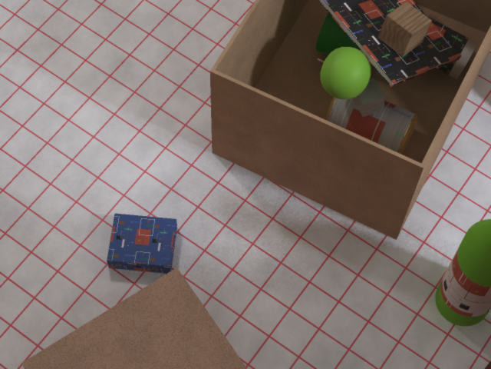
- Please report the distance between the lens and the can located at (x=376, y=124). Report lengths in m.
= 1.45
- The box located at (x=142, y=243) is how far from the camera? Report lengths in m.
= 1.39
- Tell me how far into the scene the cube located at (x=370, y=99) sits, measured from the camera. Report lengths in m.
= 1.42
- Depth reading at the point at (x=310, y=104)? Report lengths in m.
= 1.53
